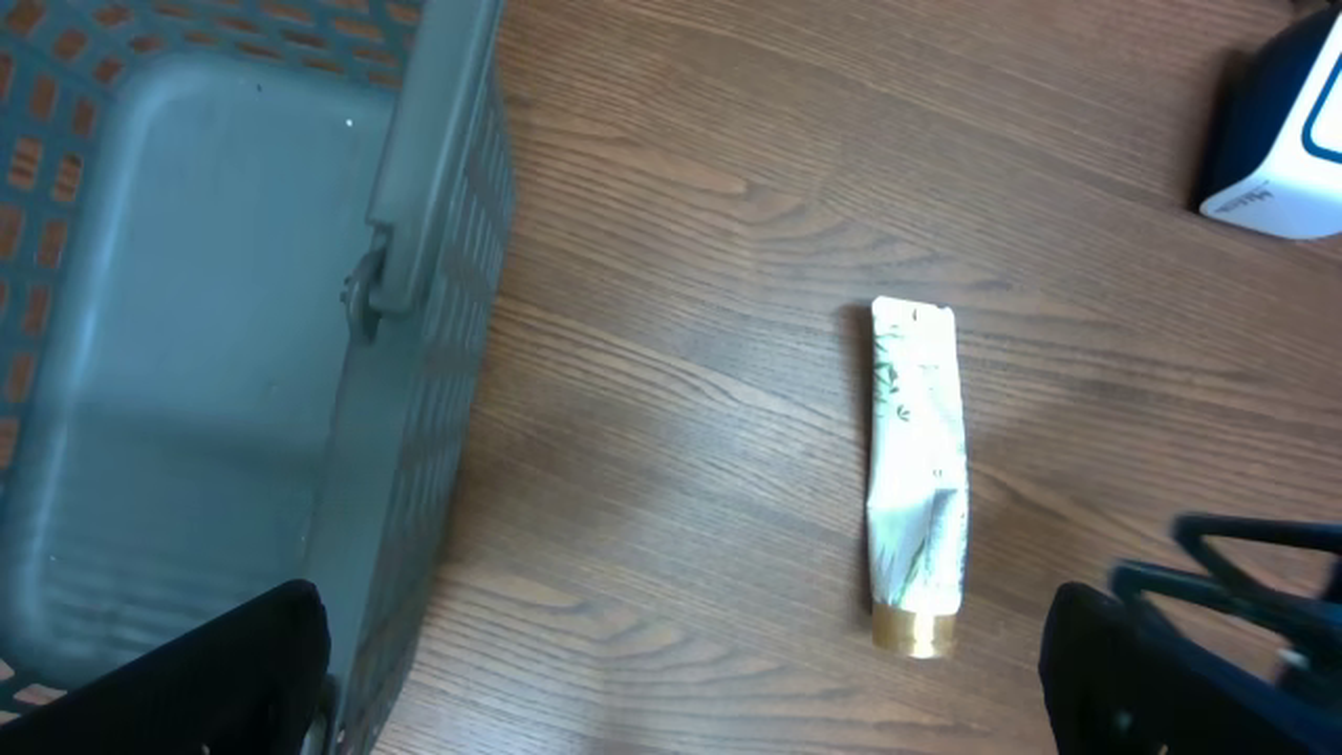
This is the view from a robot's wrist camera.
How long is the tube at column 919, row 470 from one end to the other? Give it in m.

0.211 m

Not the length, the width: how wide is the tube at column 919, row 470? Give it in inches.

2.2 in

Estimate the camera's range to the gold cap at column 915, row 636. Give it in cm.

39.1 cm

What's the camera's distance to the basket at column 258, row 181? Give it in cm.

40.5 cm

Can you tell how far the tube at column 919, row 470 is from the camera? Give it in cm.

40.2 cm

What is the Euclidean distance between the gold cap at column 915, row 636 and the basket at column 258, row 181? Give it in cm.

47.1 cm

